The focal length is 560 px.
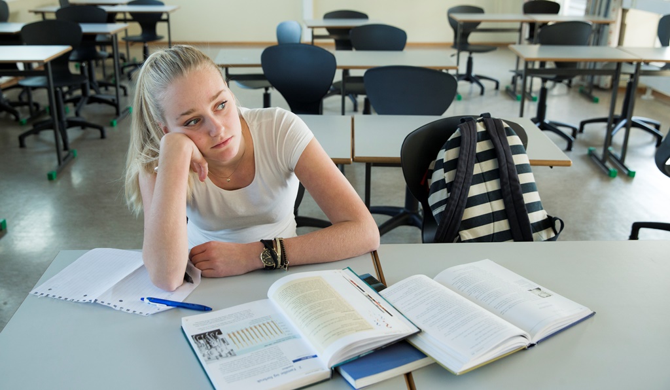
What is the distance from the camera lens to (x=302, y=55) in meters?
3.71

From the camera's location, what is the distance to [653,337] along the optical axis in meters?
1.09

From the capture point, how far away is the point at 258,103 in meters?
5.91

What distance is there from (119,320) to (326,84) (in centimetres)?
281

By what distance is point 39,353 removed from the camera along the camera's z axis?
1.04 m

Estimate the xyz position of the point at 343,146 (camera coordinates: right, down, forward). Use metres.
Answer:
(0.04, -0.21, 2.44)

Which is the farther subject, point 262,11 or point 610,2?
point 262,11

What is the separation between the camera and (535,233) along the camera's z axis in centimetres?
188

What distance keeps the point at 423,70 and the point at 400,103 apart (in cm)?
24

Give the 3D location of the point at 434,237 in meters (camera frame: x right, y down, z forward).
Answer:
(0.36, 0.15, 2.03)

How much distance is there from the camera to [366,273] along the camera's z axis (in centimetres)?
129

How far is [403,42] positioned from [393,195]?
5.58ft

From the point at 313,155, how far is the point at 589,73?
331 cm

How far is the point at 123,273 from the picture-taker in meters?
1.32

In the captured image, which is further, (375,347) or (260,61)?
(260,61)

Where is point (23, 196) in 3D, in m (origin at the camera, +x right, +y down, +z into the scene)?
(-2.03, 0.01, 3.67)

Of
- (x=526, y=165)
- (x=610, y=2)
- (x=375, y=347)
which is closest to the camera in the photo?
(x=375, y=347)

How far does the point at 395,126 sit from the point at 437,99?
2.07 ft

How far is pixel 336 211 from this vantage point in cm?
147

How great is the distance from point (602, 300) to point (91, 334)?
3.47 ft

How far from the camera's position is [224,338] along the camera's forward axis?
106 cm

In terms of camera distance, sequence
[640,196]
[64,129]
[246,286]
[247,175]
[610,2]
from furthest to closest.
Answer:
1. [610,2]
2. [64,129]
3. [640,196]
4. [247,175]
5. [246,286]

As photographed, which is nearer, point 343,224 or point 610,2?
point 343,224
